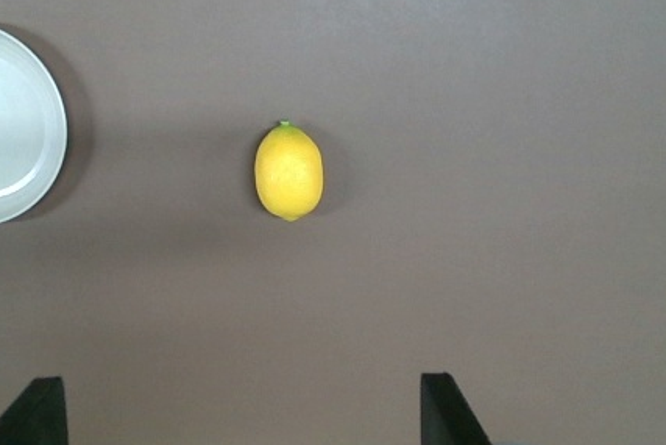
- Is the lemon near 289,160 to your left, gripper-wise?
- No.
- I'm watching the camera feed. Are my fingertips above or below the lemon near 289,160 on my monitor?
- The fingertips appear below the lemon near 289,160 in the image.
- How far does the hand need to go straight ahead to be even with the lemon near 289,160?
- Along the tool axis, the lemon near 289,160 sits beyond the tool tip by 380 millimetres.
